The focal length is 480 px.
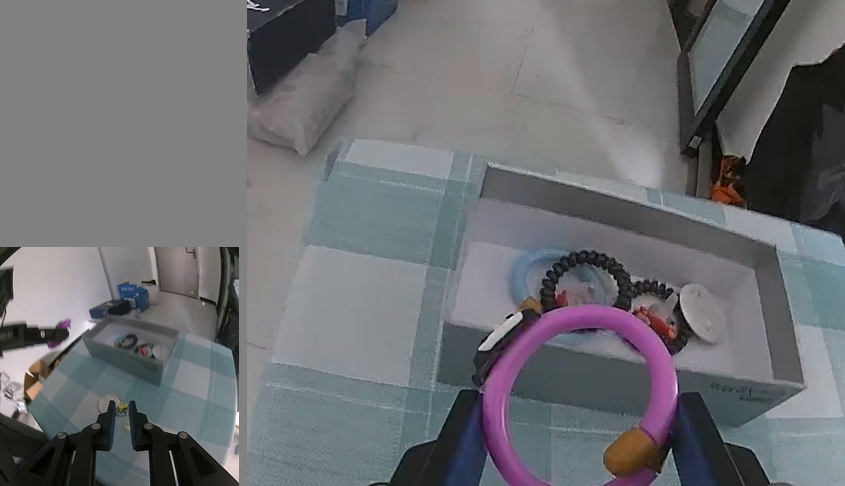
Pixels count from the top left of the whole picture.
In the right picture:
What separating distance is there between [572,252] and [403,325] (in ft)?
0.343

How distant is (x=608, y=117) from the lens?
47.35 inches

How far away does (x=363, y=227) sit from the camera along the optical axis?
0.273 m

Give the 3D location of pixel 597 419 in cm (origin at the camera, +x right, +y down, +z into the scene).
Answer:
(2.6, 9.2, 23.8)

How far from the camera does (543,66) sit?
1.289 m

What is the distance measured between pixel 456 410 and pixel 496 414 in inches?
0.40

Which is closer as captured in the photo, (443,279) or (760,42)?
(443,279)

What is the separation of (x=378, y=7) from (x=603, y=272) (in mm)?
1220

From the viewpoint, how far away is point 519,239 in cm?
27.9

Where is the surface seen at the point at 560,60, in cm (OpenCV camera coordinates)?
(3.7, -54.1, 134.0)

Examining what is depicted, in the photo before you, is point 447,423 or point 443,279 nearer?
point 447,423

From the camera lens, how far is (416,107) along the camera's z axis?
1035 mm

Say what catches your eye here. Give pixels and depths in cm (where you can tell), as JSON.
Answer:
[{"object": "black bead bracelet", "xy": [586, 261]}, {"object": "brown charm", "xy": [631, 452], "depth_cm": 10.4}, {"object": "checked teal tablecloth", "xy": [361, 303], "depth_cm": 24.2}, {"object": "grey box", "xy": [618, 203], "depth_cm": 25.8}]

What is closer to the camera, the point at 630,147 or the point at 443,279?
the point at 443,279

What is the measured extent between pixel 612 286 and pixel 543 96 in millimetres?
1000

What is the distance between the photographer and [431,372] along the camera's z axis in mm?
231

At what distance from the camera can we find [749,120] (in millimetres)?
968

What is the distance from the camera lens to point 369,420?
20.6 cm
